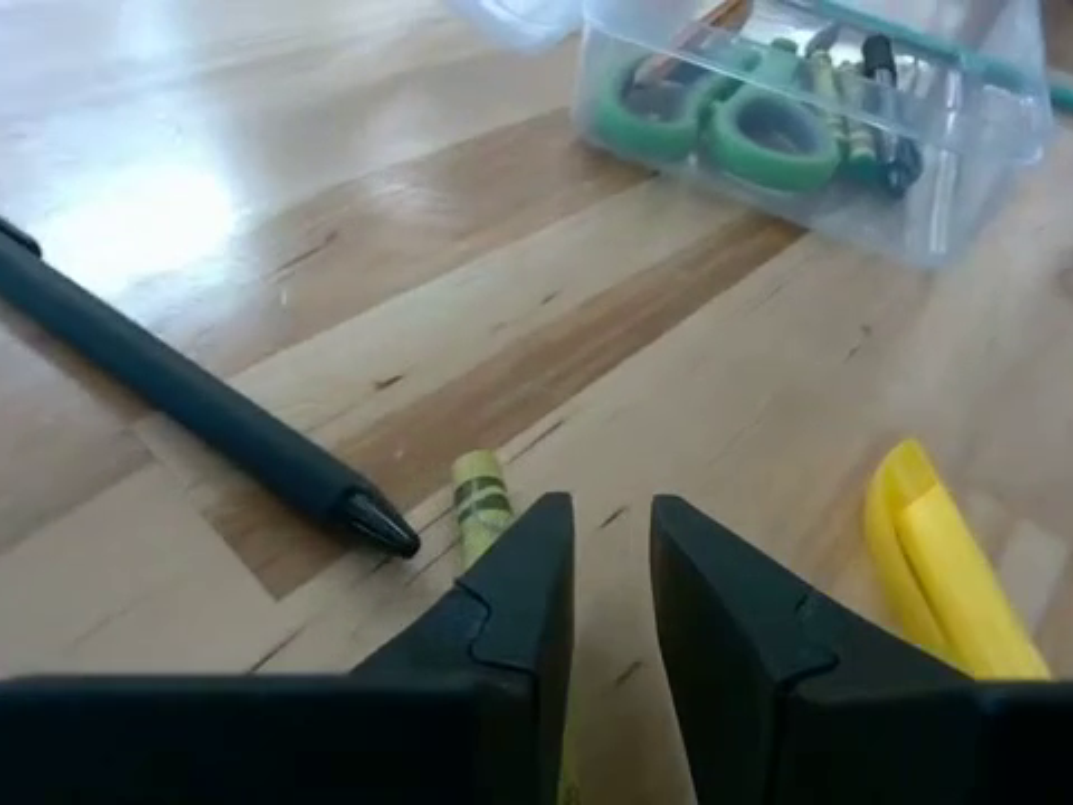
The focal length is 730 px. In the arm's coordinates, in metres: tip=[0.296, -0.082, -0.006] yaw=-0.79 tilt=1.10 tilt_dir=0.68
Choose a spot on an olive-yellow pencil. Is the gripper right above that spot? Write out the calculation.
Olive-yellow pencil: at (483, 495)
Going straight down, the gripper lands at: (607, 555)
Gap right in the picture ≈ -0.020 m
Gap up in the picture ≈ 0.008 m
Picture right, in the arm's axes = (cos(yaw), sin(yaw)) = (cos(-0.79), sin(-0.79)) = (0.704, -0.710)
Picture up, in the arm's axes = (-sin(yaw), cos(yaw)) = (0.710, 0.704)
Move = gap right * picture right + gap up * picture up = -0.020 * (0.704, -0.710) + 0.008 * (0.710, 0.704) = (-0.008, 0.020) m
Target = tip + move = (0.296, -0.082) + (-0.008, 0.020) = (0.288, -0.062) m
Length of the move = sqrt((-0.008)^2 + 0.020^2) = 0.022 m
Lined up (within 0.02 m)? 0.022 >= 0.02, so no
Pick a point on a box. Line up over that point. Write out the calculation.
Box: at (810, 126)
Going straight down, the gripper lands at: (607, 555)
Gap right in the picture ≈ 0.057 m
Gap up in the picture ≈ 0.124 m
Picture right, in the arm's axes = (cos(yaw), sin(yaw)) = (cos(-0.79), sin(-0.79)) = (0.704, -0.710)
Picture up, in the arm's axes = (-sin(yaw), cos(yaw)) = (0.710, 0.704)
Move = gap right * picture right + gap up * picture up = 0.057 * (0.704, -0.710) + 0.124 * (0.710, 0.704) = (0.128, 0.047) m
Target = tip + move = (0.296, -0.082) + (0.128, 0.047) = (0.424, -0.035) m
Length of the move = sqrt(0.128^2 + 0.047^2) = 0.136 m
Lined up already (within 0.02 m)? 0.136 >= 0.02, so no
